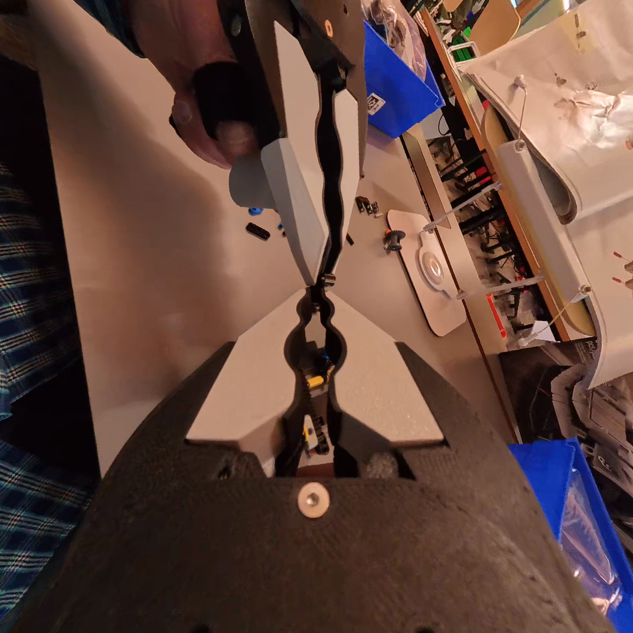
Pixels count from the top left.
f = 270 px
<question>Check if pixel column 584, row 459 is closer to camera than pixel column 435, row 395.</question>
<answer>no</answer>
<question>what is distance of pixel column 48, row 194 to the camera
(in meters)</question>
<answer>approx. 0.217 meters</answer>
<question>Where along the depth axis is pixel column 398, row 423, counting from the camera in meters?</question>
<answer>approx. 0.068 meters</answer>
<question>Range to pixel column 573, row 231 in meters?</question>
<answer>approx. 0.325 meters</answer>
